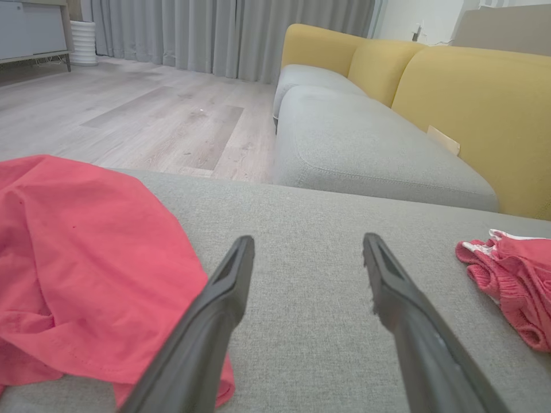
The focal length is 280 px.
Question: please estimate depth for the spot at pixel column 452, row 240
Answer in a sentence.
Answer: It's about 33.3 cm away.

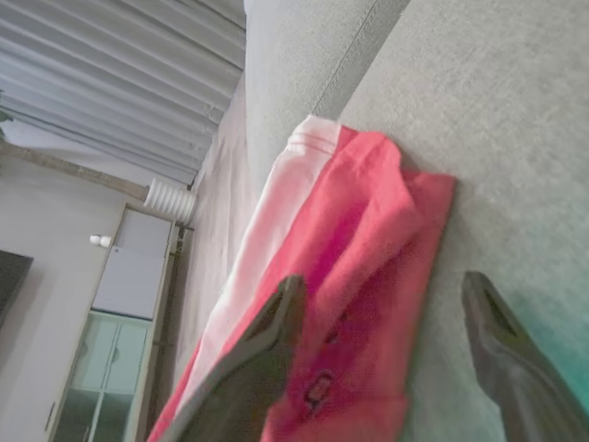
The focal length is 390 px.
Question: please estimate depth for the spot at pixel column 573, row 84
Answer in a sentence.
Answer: It's about 9.6 cm away.

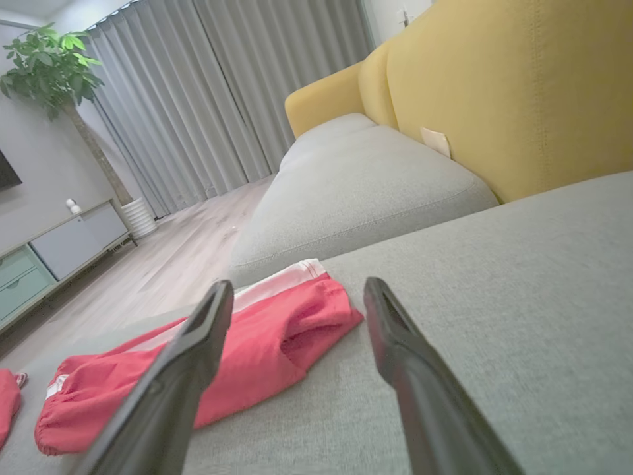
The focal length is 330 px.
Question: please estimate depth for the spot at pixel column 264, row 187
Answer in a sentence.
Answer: It's about 324.6 cm away.

